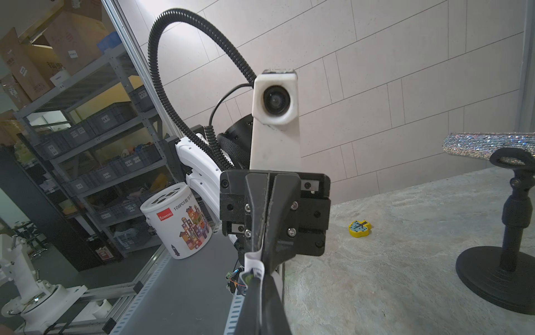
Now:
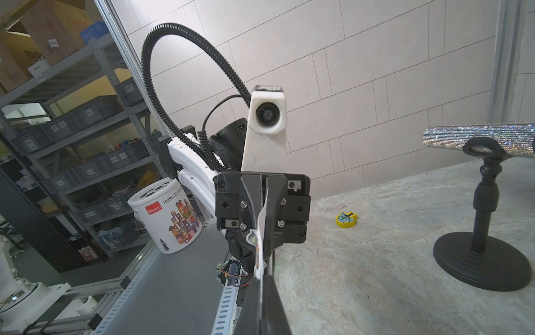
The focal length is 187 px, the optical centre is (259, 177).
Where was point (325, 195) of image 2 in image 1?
[336, 202]
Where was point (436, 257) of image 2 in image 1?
[459, 274]
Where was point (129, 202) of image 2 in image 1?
[142, 208]
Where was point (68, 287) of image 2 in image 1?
[85, 290]
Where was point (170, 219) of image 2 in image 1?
[180, 225]
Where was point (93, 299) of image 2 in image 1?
[108, 303]
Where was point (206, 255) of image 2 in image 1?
[215, 262]
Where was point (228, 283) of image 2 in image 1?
[238, 292]
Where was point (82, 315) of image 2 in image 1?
[98, 318]
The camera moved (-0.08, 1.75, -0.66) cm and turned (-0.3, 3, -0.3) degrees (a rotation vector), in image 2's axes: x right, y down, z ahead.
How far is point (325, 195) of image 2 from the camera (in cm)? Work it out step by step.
Same point in image 1: (336, 202)
Lens distortion: small
With the camera's turn undone = (336, 202) rotated by (0.3, -3, 0.3) degrees = (325, 201)
Parallax in y = 201 - 195 = 6 px, too small to triangulate
Depth ≈ 75.2 cm
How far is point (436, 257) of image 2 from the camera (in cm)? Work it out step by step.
Same point in image 1: (459, 274)
Lens distortion: small, but non-square pixels can throw off triangulation
Depth ≈ 36.5 cm
